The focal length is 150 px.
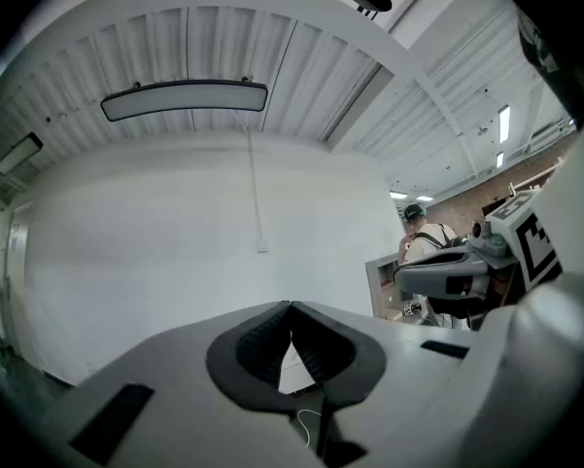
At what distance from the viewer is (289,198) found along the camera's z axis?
4.310ft

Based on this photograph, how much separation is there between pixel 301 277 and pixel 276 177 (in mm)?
933

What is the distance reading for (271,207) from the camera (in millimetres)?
1233

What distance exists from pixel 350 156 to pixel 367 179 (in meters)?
0.406

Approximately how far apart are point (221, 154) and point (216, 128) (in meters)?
0.378

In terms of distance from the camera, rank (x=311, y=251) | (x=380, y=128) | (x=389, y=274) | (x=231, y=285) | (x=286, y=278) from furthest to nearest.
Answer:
(x=380, y=128) → (x=389, y=274) → (x=311, y=251) → (x=286, y=278) → (x=231, y=285)

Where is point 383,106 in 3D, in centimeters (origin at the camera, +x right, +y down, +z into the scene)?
(104.2, -143.6, 117.4)

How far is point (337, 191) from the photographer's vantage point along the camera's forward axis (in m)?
1.546

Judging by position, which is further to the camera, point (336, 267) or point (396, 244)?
point (396, 244)

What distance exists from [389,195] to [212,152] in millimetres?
2333

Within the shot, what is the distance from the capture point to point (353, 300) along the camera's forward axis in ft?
4.252

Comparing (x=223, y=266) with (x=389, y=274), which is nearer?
(x=223, y=266)

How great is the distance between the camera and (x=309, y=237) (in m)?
1.290

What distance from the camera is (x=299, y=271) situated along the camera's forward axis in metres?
1.186

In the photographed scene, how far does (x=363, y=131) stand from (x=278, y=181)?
1379 millimetres

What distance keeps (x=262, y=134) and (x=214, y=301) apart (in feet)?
5.438

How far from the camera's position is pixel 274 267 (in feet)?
3.696

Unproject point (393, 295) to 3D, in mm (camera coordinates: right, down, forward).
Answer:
(1113, 681, 1373)

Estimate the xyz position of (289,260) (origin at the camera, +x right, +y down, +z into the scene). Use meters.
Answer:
(-0.023, 0.214, 1.180)

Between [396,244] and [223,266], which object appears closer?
[223,266]

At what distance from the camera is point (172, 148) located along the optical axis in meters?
1.036

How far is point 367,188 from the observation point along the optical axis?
1.758m

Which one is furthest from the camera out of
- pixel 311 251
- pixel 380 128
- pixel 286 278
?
pixel 380 128
